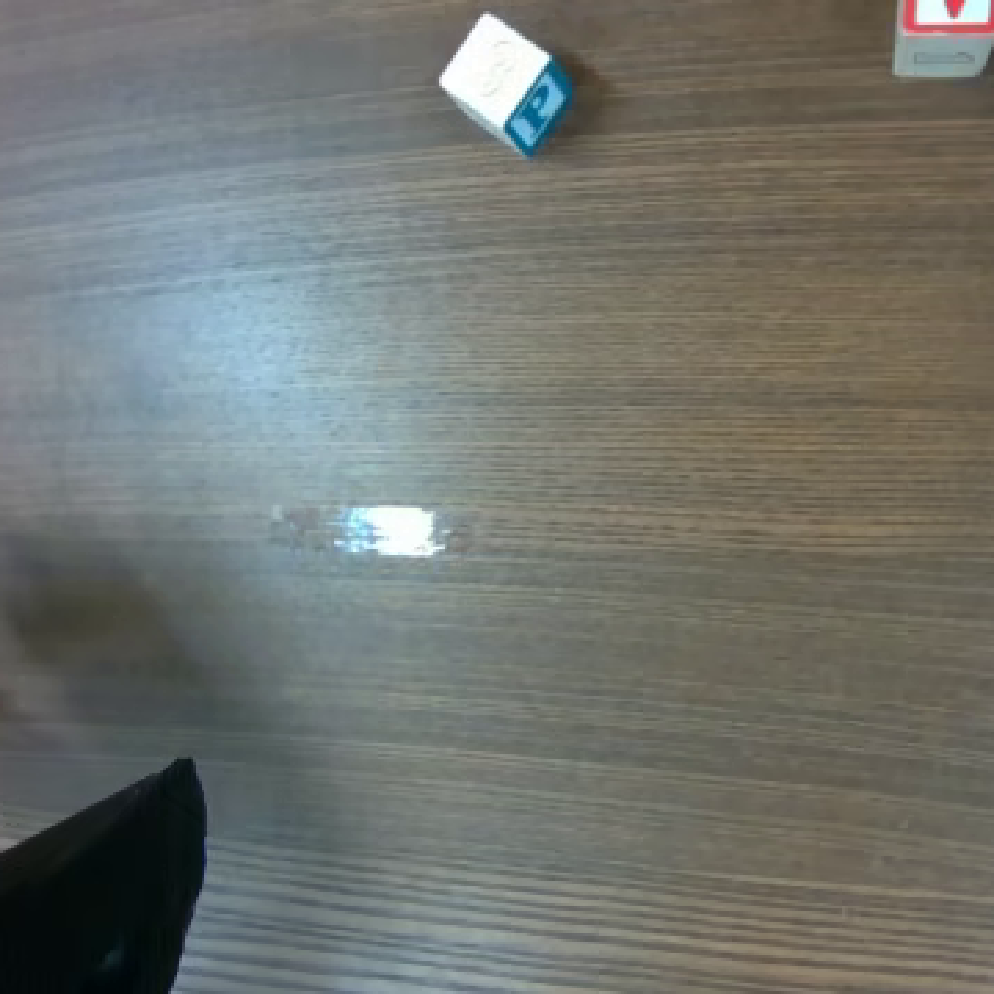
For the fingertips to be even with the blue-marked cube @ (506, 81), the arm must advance 27cm.
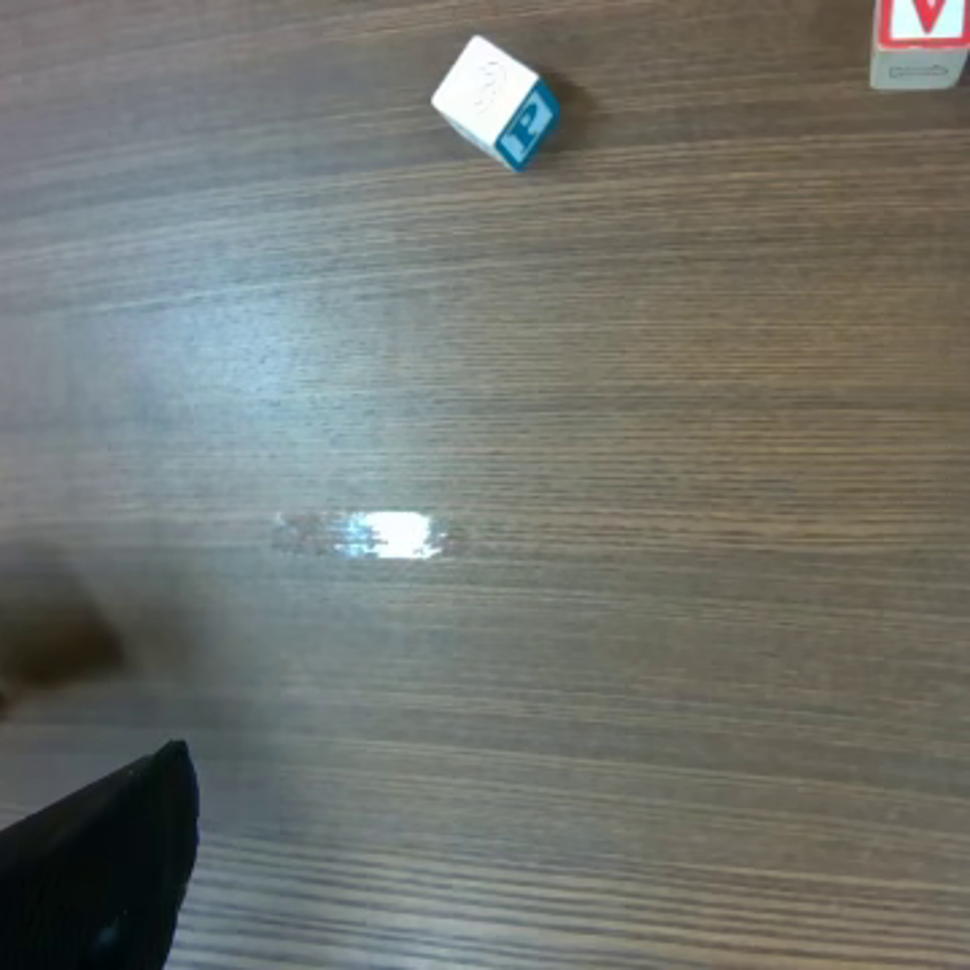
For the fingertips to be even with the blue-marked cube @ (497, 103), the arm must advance 27cm.
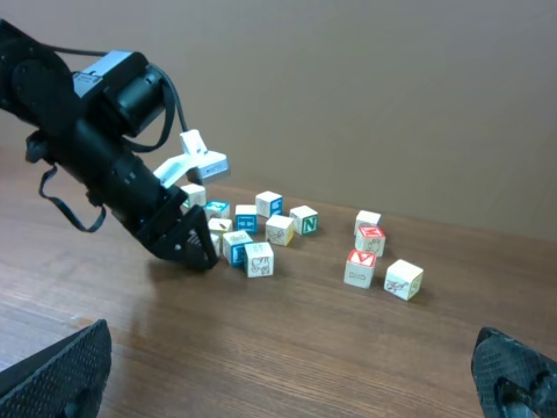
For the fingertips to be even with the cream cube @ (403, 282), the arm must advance 27cm.
